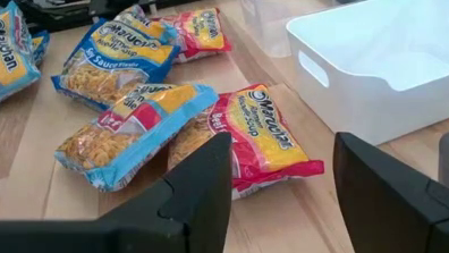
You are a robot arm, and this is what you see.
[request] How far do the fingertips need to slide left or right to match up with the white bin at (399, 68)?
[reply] right: 167 millimetres
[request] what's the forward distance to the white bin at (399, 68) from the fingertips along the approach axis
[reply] 316 millimetres
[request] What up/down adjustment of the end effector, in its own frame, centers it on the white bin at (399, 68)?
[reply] down: 78 millimetres
